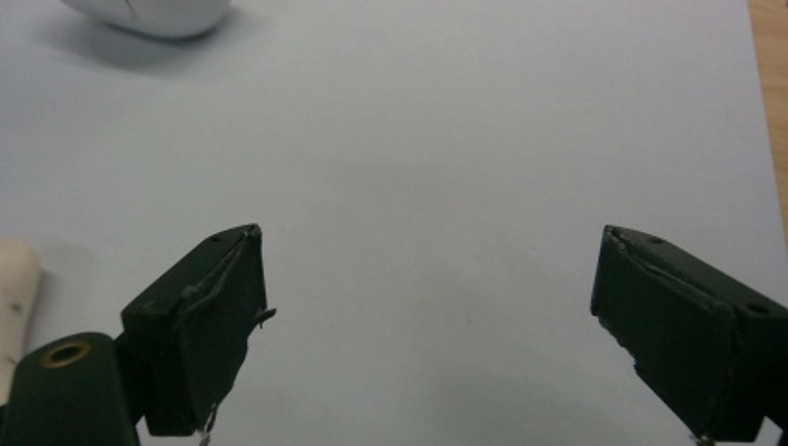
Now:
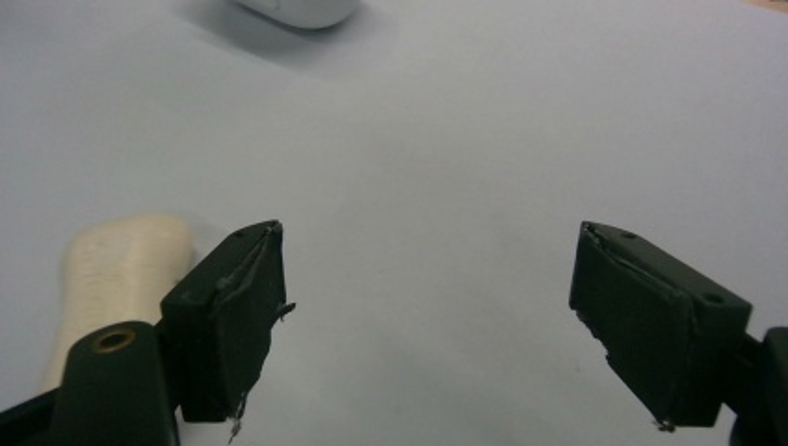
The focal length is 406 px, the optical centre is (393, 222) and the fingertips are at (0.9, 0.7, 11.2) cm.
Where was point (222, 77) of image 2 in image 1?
[83, 95]
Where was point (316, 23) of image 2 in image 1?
[184, 30]
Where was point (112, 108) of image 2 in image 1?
out of view
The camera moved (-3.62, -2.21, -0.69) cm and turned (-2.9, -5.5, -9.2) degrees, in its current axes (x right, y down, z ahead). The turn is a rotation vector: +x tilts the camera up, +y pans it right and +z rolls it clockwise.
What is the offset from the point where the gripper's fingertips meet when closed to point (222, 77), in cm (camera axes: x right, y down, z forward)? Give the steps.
In image 1: (83, 95)
Lens distortion: small
Corrected for the turn = (83, 95) rotated by (2.9, 5.5, 9.2) degrees = (159, 38)
Parallax in x = 159 - 222 = -63 px
Pixels from centre = 159 - 393 = -234 px
Depth = (focal length * move right - pixels from centre * move ahead) / parallax = (406 * (-3.62) - (-234) * (-0.69)) / (-63) = (-1469.72 - 161.46) / (-63) = -1631.18 / (-63) = 25.9 cm
Right of the camera: about -11.0 cm
Down from the camera: about -9.4 cm
From the fingertips = (right, down, depth) - fingertips = (-11.0, -9.4, 25.9) - (0.9, 0.7, 11.2) = (-11.9, -10.1, 14.7) cm
If I closed now, would that point be between the fingertips? no
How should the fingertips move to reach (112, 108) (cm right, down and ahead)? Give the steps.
In image 1: out of view, so can't triangulate
Depth: about 24.4 cm
Right of the camera: about -17.1 cm
Down from the camera: about -6.9 cm
From the fingertips = (right, down, depth) - fingertips = (-17.1, -6.9, 24.4) - (0.9, 0.7, 11.2) = (-18.0, -7.6, 13.2) cm
If I closed now, would that point be between the fingertips? no
